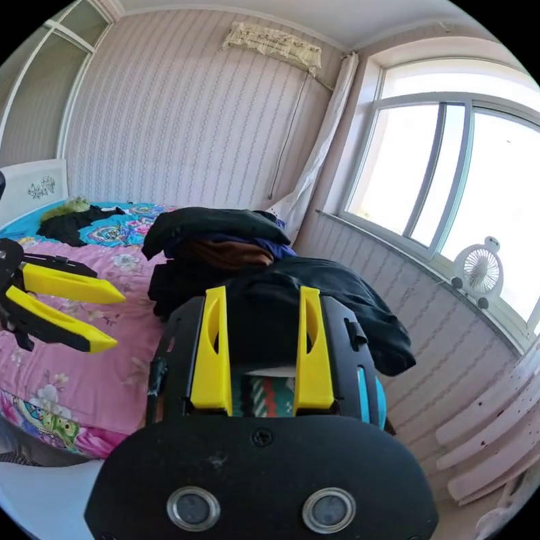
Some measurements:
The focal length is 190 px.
How far off is the surface at (x=407, y=210) from whoever took this picture? No need to be exact.

4 feet

Out of the surface at (x=264, y=178) and the surface at (x=358, y=181), which one is the farther away?

the surface at (x=264, y=178)

Determine whether the surface at (x=346, y=135) is positioned at a distance of less than 10 feet from the camera.

yes

Give the depth of the surface at (x=140, y=157) relative to the camera. No need to be exact.

5 feet

Give the depth of the surface at (x=225, y=199) relative to the camera. No need to be exact.

7 feet

Measure how far the surface at (x=358, y=181) and the surface at (x=140, y=157) are from each other. No need to be exact.

7 feet

Is the camera more than 0.45 feet away from the surface at (x=284, y=307)?

yes

